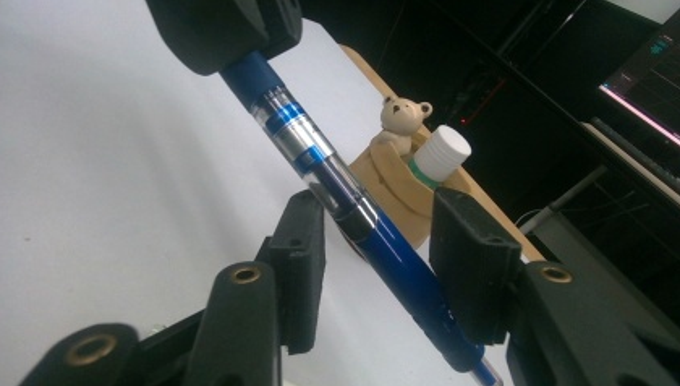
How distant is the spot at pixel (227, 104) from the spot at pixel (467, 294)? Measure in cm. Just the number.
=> 27.8
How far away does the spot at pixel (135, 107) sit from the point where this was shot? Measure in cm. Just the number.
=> 24.5
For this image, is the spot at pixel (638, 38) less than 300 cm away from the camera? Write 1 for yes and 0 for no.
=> 1
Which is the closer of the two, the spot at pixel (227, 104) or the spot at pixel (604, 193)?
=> spot at pixel (227, 104)
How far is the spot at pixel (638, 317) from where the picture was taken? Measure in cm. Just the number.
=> 135.1
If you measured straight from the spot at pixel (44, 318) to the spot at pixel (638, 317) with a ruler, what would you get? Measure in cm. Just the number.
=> 181.4
